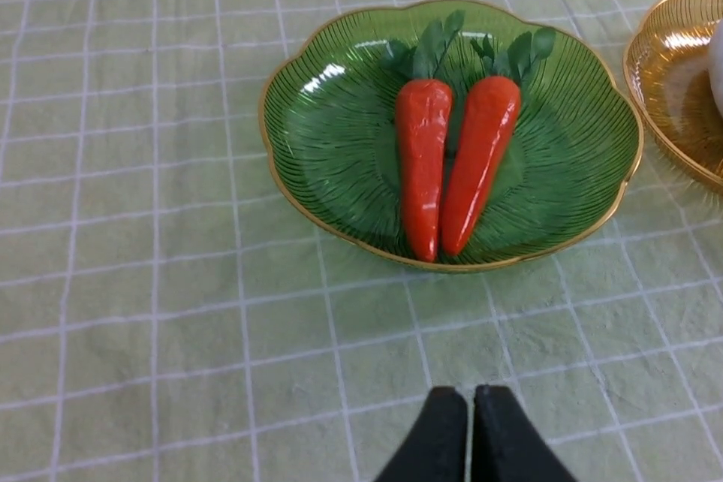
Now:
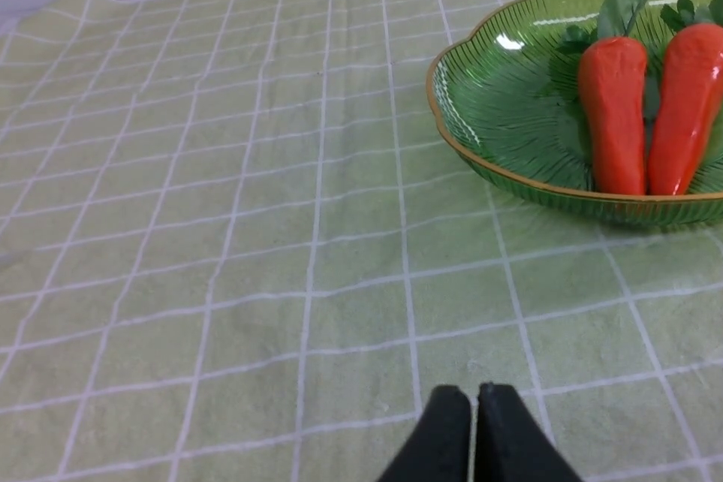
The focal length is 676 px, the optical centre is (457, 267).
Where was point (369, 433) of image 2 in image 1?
[213, 448]
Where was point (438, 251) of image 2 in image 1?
[269, 277]
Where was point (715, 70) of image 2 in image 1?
[502, 126]
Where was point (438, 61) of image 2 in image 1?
[271, 81]
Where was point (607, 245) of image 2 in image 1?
[406, 280]
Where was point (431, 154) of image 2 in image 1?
[263, 167]
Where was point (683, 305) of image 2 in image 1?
[455, 339]
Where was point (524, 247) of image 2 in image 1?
[341, 277]
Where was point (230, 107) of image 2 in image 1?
[55, 84]
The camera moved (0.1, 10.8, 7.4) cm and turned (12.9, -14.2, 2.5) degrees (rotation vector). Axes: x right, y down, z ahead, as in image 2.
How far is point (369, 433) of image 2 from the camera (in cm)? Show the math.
Same point in image 1: (213, 448)
Lens distortion: small
With the camera's turn undone = (213, 448) rotated by (-12.9, 14.2, -2.5) degrees = (389, 617)
Shift in y = 617 − 433 = 184 px
Pixels from centre = 617 − 267 = 350 px
Depth = (focal length × move down − pixels from centre × move ahead) ÷ shift = (676 × 10.8 − 350 × 7.4) ÷ 184 = (7300.8 − 2590) ÷ 184 = 4710.8 ÷ 184 = 25.6 cm
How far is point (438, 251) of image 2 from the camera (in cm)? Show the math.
Same point in image 1: (269, 277)
Lens distortion: small
With the camera's turn undone = (269, 277) rotated by (-12.9, 14.2, -2.5) degrees = (443, 434)
Shift in y = 434 − 251 = 183 px
Pixels from centre = 434 − 267 = 167 px
Depth = (focal length × move down − pixels from centre × move ahead) ÷ shift = (676 × 10.8 − 167 × 7.4) ÷ 183 = (7300.8 − 1235.8) ÷ 183 = 6065 ÷ 183 = 33.1 cm
